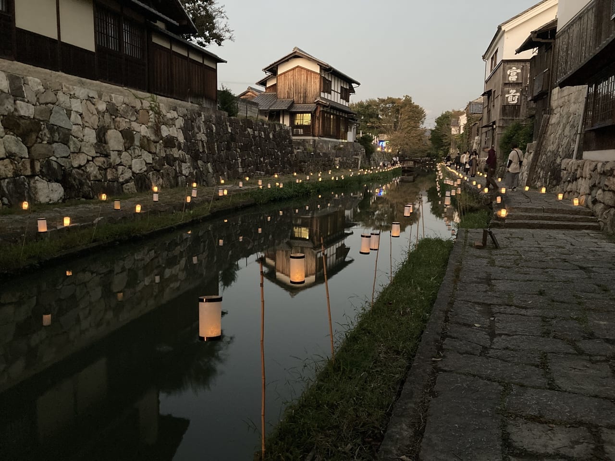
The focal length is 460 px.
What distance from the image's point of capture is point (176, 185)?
59.4ft

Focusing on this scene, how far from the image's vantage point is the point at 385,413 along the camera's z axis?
341 cm

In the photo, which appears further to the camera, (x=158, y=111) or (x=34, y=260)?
(x=158, y=111)

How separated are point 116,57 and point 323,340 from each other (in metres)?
14.1

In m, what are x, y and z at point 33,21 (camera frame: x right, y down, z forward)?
(-7.25, -5.54, 12.14)

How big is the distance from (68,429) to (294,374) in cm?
200

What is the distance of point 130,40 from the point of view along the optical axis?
53.3ft

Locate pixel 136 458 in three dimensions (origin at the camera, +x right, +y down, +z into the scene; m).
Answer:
(-1.23, 1.64, 3.29)

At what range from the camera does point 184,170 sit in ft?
61.9

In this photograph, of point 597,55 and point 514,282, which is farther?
point 597,55

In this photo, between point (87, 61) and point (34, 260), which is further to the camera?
point (87, 61)

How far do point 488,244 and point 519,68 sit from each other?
28.4 meters

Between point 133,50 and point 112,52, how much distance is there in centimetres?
128

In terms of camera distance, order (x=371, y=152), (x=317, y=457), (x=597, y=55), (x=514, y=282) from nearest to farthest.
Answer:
(x=317, y=457) < (x=514, y=282) < (x=597, y=55) < (x=371, y=152)

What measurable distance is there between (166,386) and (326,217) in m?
12.1

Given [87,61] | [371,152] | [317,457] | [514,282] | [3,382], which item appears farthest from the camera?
[371,152]

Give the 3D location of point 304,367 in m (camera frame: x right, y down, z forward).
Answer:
(-0.03, 1.41, 4.73)

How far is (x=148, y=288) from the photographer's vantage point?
7.34 m

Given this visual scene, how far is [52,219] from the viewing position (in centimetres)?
973

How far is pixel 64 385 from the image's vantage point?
4.32 m

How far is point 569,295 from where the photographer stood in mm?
5742

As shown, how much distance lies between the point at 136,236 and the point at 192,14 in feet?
69.3

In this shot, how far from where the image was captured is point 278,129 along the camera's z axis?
3048 centimetres
